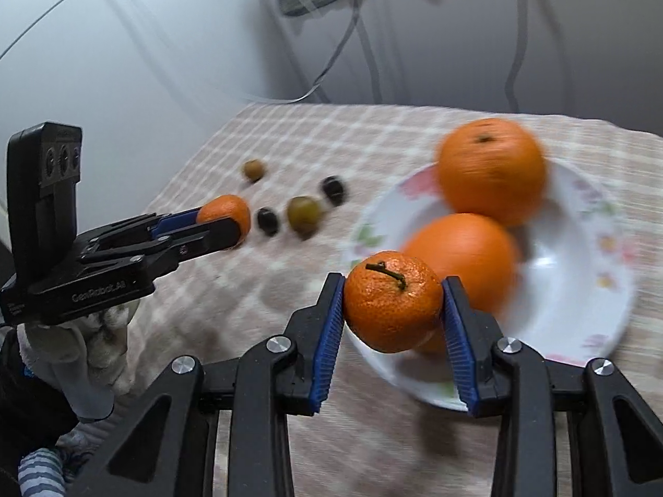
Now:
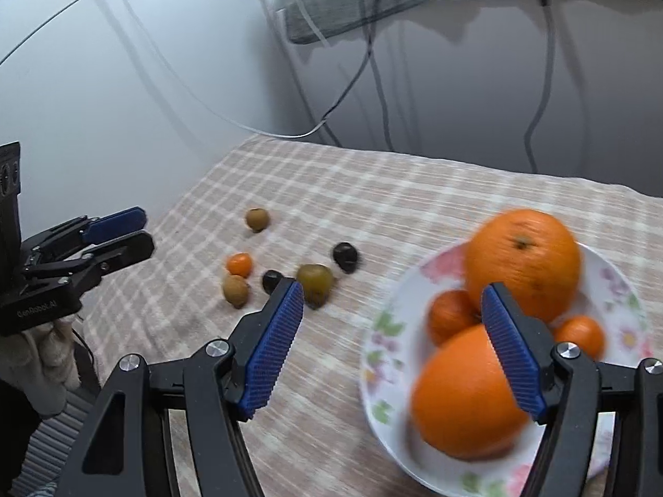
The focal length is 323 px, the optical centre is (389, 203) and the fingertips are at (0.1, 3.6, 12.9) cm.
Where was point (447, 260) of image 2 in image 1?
[425, 179]
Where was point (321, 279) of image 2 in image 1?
[309, 210]
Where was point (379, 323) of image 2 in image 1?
[360, 236]
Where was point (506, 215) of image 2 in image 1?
[470, 123]
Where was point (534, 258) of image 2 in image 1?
[494, 151]
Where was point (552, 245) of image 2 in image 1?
[513, 140]
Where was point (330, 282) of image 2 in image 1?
[318, 214]
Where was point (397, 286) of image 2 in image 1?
[378, 207]
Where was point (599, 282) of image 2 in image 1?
[571, 193]
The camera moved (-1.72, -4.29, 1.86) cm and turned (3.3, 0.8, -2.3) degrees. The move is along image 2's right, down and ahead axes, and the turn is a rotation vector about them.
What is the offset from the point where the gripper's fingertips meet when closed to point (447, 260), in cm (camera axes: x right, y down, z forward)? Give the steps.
Match in image 1: (425, 179)
Lens distortion: small
Corrected for the turn = (425, 179) rotated by (-3.3, -0.8, 2.3) degrees = (421, 199)
Shift in y = 199 − 260 = -61 px
Pixels from centre = 199 − 203 = -4 px
Depth = (focal length × move down − pixels from centre × move ahead) / shift = (323 × (-4.29) − (-4) × 1.86) / (-61) = (-1385.67 − (-7.44)) / (-61) = -1378.23 / (-61) = 22.6 cm
Right of the camera = (x − centre x) × depth / focal length = (447 − 389) × 22.6 / 323 = 4.1 cm
Down from the camera = (y − centre y) × depth / focal length = (260 − 203) × 22.6 / 323 = 4.0 cm
Offset = (right, down, depth) − fingertips = (4.1, 4.0, 22.6) − (0.1, 3.6, 12.9) = (4.0, 0.4, 9.7) cm
Between the fingers? no
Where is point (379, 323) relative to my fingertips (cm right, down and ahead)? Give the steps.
Match in image 1: (360, 236)
Lens distortion: too large to triangulate
Depth ≈ 19.4 cm
Right of the camera ≈ -0.6 cm
Down from the camera ≈ 7.6 cm
Offset = (right, down, depth) − fingertips = (-0.6, 7.6, 19.4) − (0.1, 3.6, 12.9) = (-0.7, 4.0, 6.5) cm
Between the fingers? no
